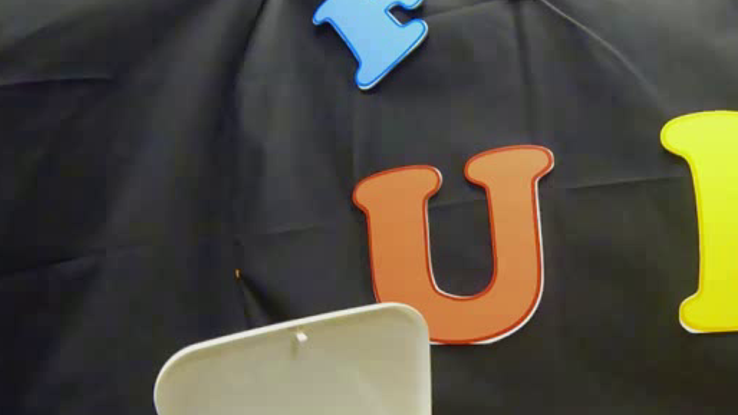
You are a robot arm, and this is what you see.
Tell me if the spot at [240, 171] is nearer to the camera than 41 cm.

no

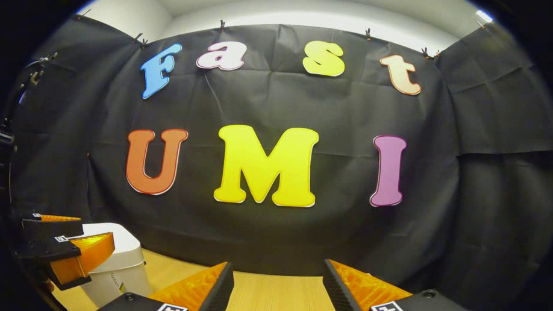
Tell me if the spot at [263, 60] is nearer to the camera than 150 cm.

yes

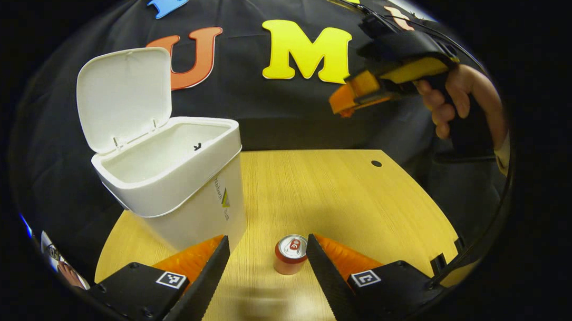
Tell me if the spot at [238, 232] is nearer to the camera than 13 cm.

no

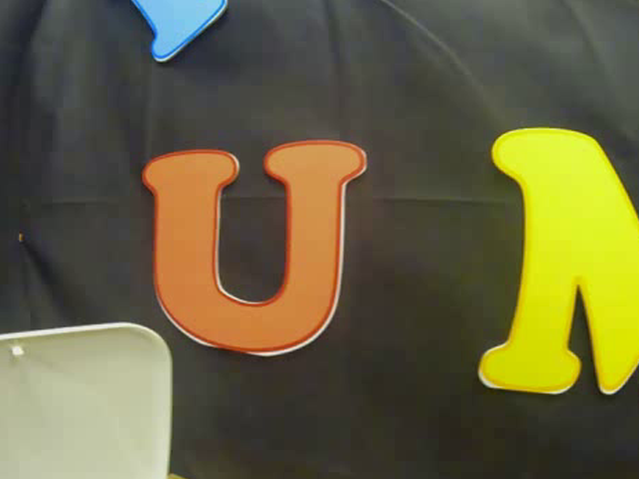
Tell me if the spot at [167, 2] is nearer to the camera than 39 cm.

no

